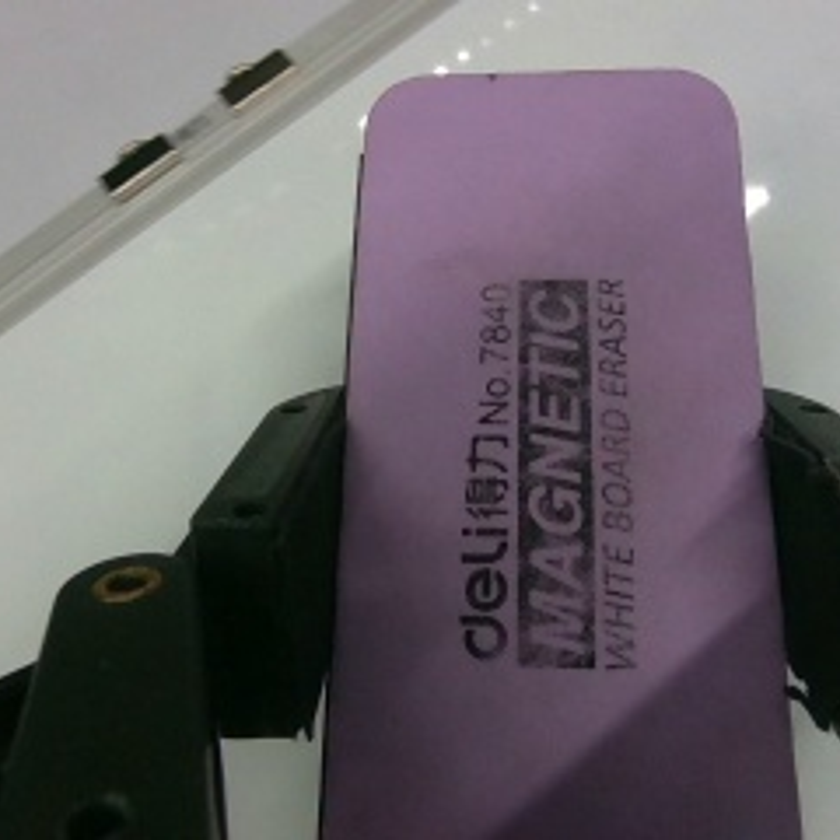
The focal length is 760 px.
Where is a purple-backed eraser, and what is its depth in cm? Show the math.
Pixel: (558, 705)
Edge pixels: (348, 455), (761, 455)
Span in the image = 761 − 348 = 413 px
Actual span ≈ 4.5 cm
Distance = focal length × actual span / span in the image = 760 × 4.5 / 413 = 8.3 cm
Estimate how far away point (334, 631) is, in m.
0.08
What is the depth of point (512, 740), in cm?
7.5
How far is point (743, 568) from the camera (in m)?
0.08
